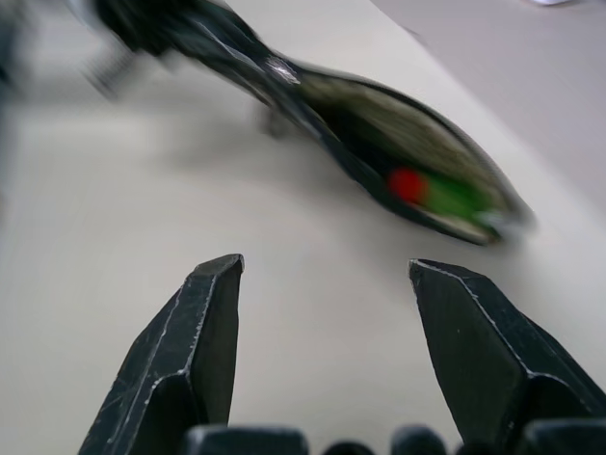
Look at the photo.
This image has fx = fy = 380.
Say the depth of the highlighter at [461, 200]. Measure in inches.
8.2 inches
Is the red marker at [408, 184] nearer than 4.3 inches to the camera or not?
no
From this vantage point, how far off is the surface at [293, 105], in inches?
8.0 inches
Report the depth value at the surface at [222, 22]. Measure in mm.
205 millimeters
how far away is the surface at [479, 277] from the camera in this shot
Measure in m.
0.079 meters
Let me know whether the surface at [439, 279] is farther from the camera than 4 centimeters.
yes
